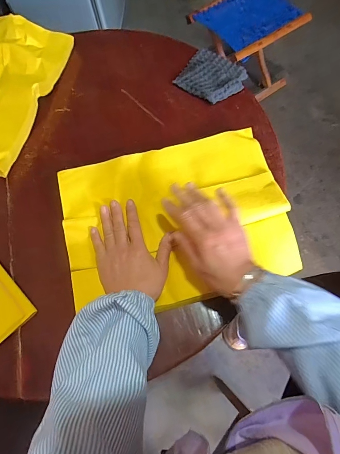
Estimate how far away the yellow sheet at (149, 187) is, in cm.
48.8
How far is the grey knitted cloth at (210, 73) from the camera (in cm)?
61.8
